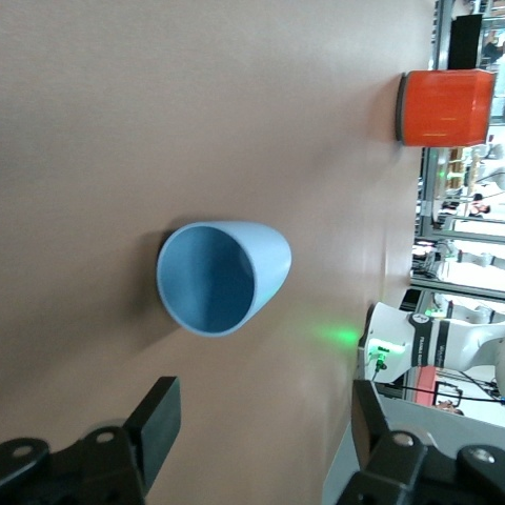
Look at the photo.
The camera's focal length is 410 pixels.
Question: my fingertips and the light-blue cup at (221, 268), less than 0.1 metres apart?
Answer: no

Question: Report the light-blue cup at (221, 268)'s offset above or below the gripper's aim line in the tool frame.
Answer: up 0.036 metres

